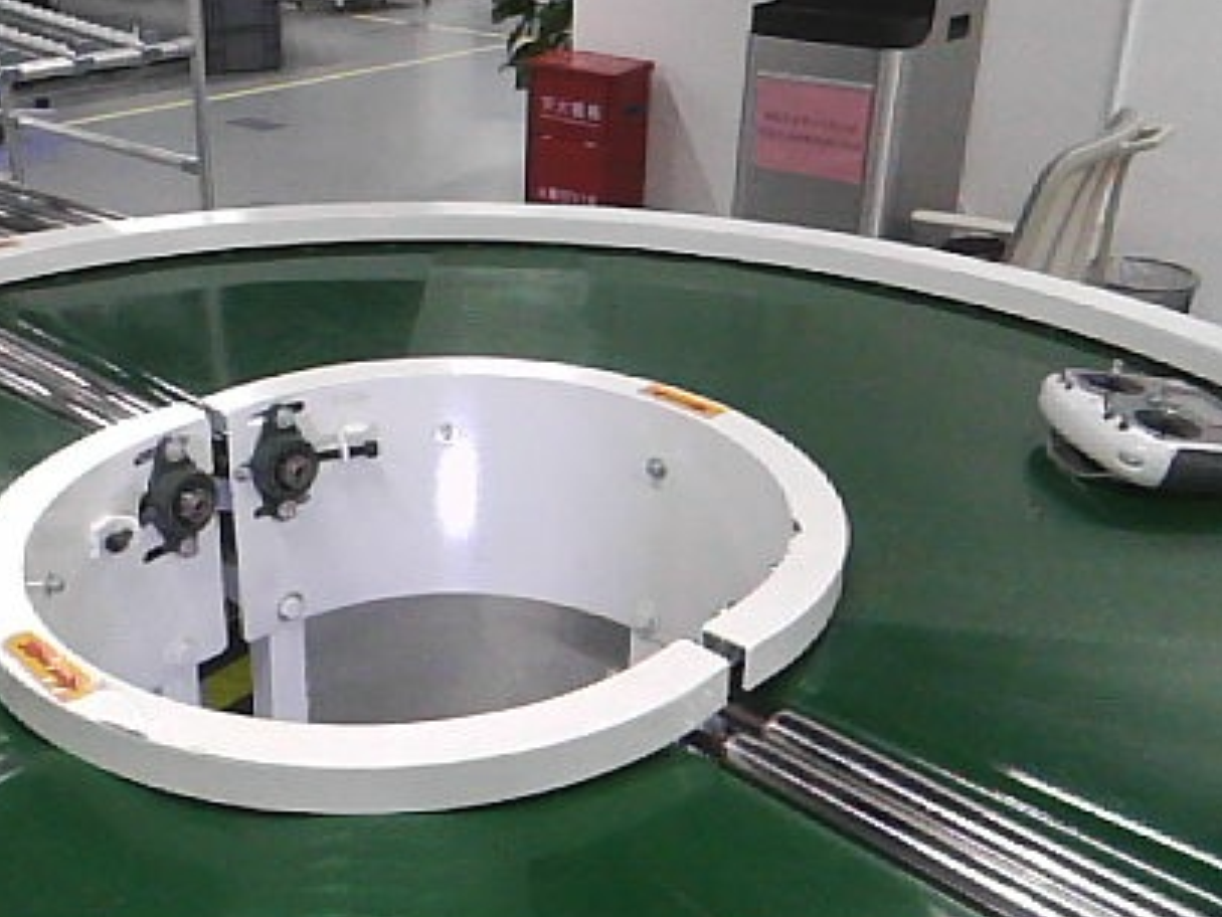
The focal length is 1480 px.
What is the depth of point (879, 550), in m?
1.117
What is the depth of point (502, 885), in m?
0.780
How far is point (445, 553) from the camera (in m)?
1.409
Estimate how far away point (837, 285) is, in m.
1.686
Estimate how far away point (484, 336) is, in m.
1.535
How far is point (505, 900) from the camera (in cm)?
76.7
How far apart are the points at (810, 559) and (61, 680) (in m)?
0.497
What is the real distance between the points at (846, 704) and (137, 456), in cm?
58.5
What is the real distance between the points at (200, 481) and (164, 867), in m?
0.488
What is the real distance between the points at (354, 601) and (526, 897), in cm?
65.7
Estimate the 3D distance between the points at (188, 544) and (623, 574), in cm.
39.0
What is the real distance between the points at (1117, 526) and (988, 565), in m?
0.139
